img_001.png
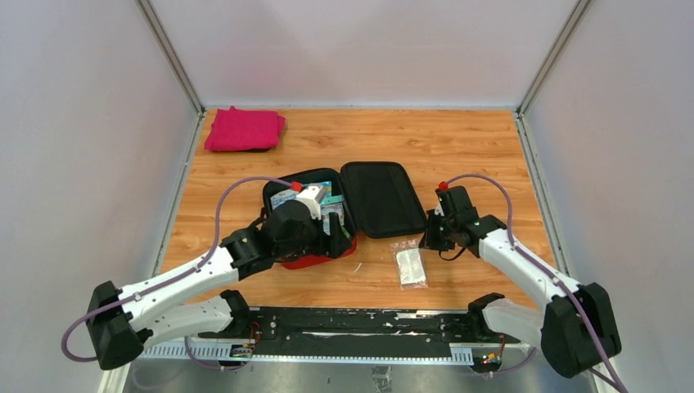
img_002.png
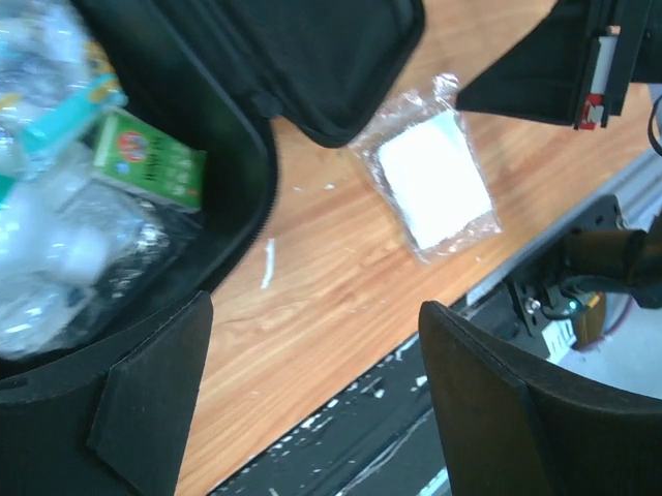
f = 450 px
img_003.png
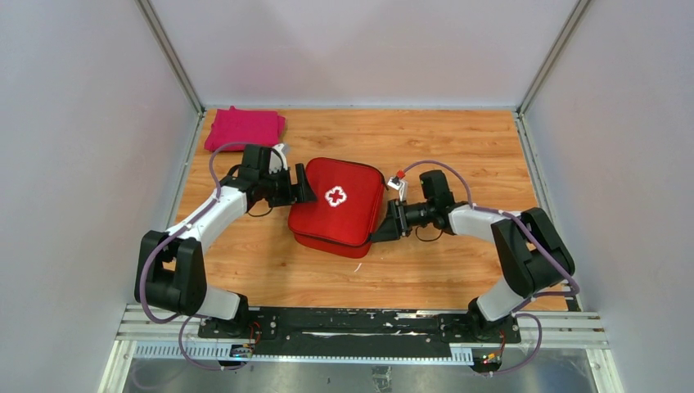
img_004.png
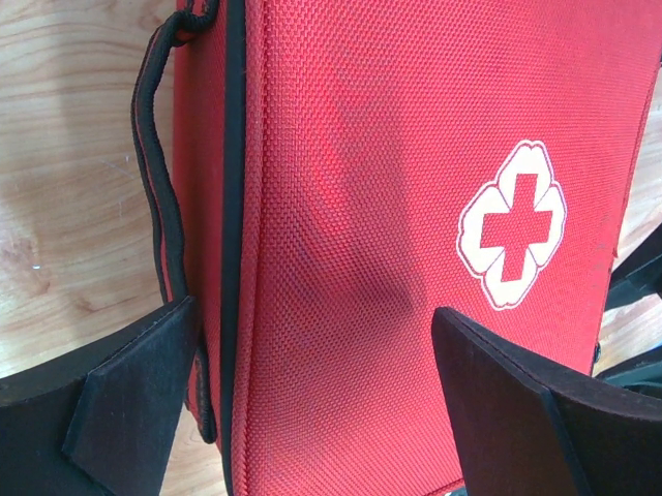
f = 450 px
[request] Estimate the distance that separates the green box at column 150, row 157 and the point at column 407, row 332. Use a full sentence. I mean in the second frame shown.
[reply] The green box at column 150, row 157 and the point at column 407, row 332 are 9.2 inches apart.
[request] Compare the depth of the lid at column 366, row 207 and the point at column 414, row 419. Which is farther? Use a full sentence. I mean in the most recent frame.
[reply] Of the pair the lid at column 366, row 207 and the point at column 414, row 419, the one farther out is the point at column 414, row 419.
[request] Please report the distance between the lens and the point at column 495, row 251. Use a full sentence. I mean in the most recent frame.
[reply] Seen from the camera, the point at column 495, row 251 lies at a depth of 7.0 inches.
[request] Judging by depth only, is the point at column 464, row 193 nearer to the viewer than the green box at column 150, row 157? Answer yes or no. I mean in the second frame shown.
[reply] no
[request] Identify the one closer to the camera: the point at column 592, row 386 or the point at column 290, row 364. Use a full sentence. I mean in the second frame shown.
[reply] Of the point at column 592, row 386 and the point at column 290, row 364, the shallower in depth is the point at column 592, row 386.
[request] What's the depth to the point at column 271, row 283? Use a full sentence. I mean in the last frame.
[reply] The range from the camera to the point at column 271, row 283 is 4.9 inches.
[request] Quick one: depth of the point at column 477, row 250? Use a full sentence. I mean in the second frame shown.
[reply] The depth at the point at column 477, row 250 is 15.8 inches.
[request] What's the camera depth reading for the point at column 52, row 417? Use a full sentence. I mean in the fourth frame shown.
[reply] The point at column 52, row 417 sits 2.6 inches from the camera.
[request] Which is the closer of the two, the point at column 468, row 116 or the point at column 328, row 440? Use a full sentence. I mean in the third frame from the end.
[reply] Depth-wise, of the point at column 468, row 116 and the point at column 328, row 440, the nearer is the point at column 328, row 440.
